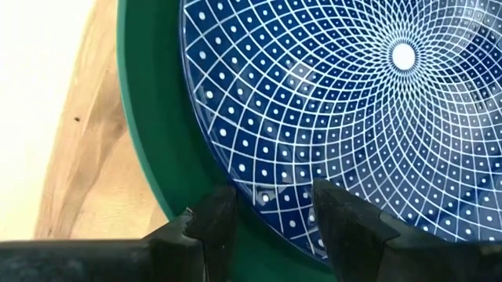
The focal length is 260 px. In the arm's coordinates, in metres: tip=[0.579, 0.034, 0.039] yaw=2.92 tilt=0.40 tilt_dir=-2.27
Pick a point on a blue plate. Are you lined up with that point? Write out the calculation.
Blue plate: pixel (343, 87)
Going straight down, the gripper lands at: (262, 179)
Error right in the image ≈ 0.042 m
Error up in the image ≈ 0.049 m
Image right, in the arm's axes = (cos(yaw), sin(yaw)) = (cos(2.92), sin(2.92)) = (-0.976, 0.220)
Image up, in the arm's axes = (-sin(yaw), cos(yaw)) = (-0.220, -0.976)
Move = error right · image right + error up · image up = 0.042 · (-0.976, 0.220) + 0.049 · (-0.220, -0.976) = (-0.052, -0.039) m
New position = tip + move = (0.579, 0.034) + (-0.052, -0.039) = (0.527, -0.005) m
Distance to move = √((-0.052)² + (-0.039)²) = 0.065 m
Lined up (within 0.02 m)? 0.065 ≥ 0.02, so no
